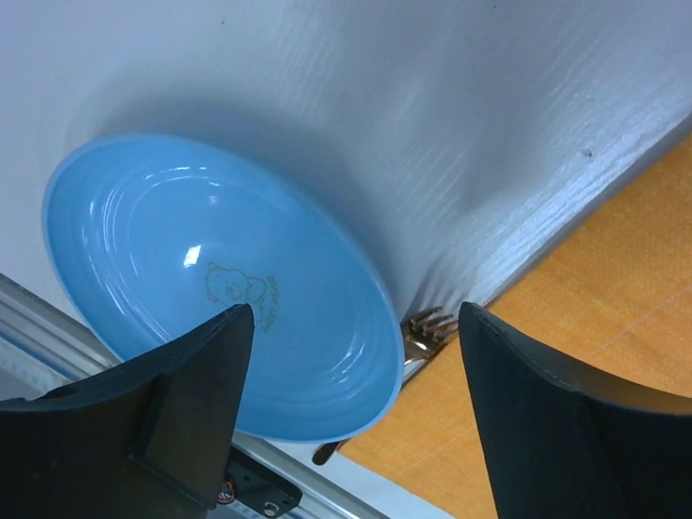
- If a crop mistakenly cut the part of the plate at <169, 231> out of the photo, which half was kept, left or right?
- Right
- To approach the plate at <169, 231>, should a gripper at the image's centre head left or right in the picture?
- Left
